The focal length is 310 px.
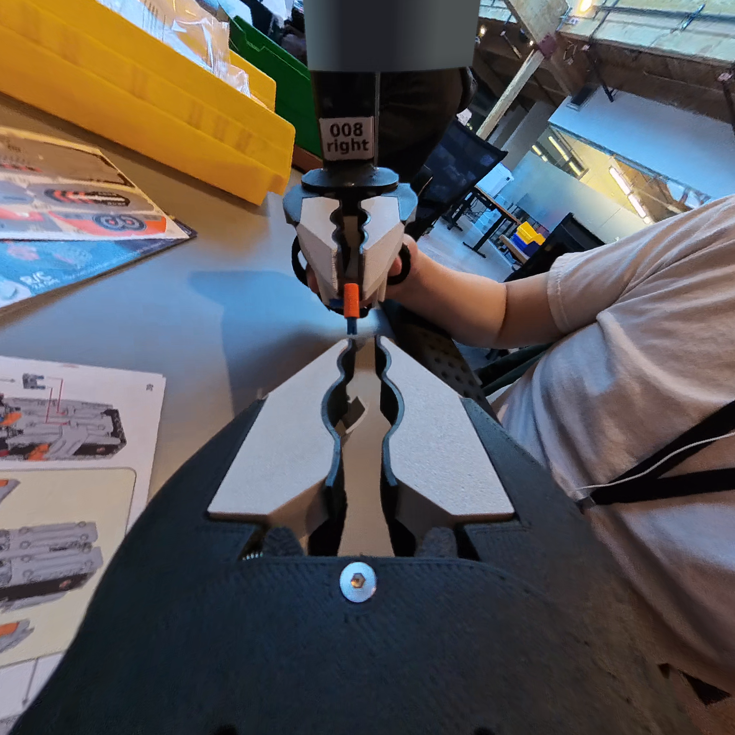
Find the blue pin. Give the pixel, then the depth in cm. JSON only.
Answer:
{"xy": [351, 326], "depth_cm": 14.7}

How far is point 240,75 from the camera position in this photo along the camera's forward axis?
0.405 m

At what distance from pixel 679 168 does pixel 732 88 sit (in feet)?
2.632

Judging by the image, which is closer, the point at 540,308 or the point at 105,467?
the point at 105,467

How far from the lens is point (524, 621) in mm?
46

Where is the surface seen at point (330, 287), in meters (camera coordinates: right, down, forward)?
(-0.019, -0.040, 0.154)

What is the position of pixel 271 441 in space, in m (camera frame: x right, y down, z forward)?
(-0.025, 0.019, 0.081)

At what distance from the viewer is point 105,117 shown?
29.6cm

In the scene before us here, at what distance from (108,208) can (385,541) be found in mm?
326

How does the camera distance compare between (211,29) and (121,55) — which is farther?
(211,29)

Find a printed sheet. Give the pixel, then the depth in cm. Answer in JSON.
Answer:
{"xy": [79, 206], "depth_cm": 23.1}

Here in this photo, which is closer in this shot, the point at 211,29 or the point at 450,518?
the point at 450,518

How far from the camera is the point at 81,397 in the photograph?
15.4 cm

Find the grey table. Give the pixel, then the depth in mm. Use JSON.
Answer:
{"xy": [199, 318], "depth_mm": 228}

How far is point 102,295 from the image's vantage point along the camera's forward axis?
0.197 meters

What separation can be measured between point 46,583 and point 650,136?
693.2 centimetres

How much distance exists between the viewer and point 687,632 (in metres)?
0.249

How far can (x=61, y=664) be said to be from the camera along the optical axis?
0.045 m

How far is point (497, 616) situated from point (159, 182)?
1.371ft

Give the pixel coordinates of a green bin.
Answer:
(278, 71)

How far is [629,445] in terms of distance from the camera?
27.6cm
